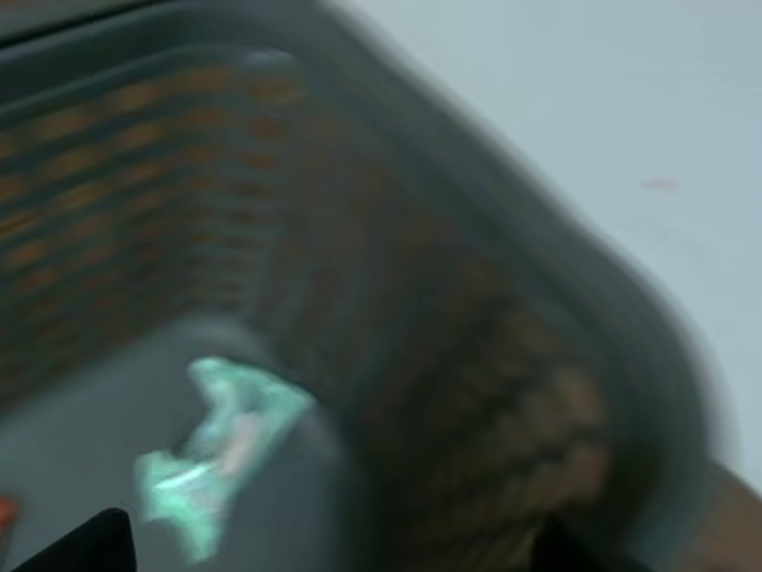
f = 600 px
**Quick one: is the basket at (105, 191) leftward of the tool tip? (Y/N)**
Y

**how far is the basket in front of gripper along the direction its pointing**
The approach depth from the fingertips to the basket is about 23.8 cm.

